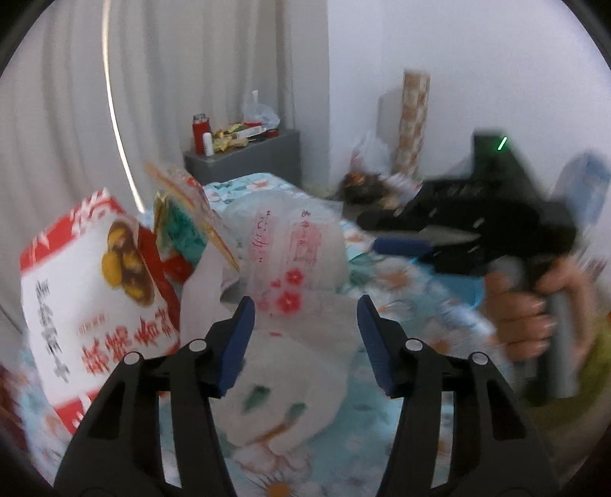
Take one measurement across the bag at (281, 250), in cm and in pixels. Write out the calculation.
True size ≈ 9.7 cm
Opposite edges: (245, 262), (343, 230)
Size in pixels = √((343 - 245)² + (262 - 230)²) = 103 px
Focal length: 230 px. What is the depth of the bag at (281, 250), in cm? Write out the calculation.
Distance = focal length · true size / size in pixels = 230 · 9.7 / 103 = 21.7 cm
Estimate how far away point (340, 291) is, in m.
0.248
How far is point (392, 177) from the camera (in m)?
1.347
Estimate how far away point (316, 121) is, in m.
1.214
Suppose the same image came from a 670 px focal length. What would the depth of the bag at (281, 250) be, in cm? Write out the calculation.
Distance = focal length · true size / size in pixels = 670 · 9.7 / 103 = 63.1 cm
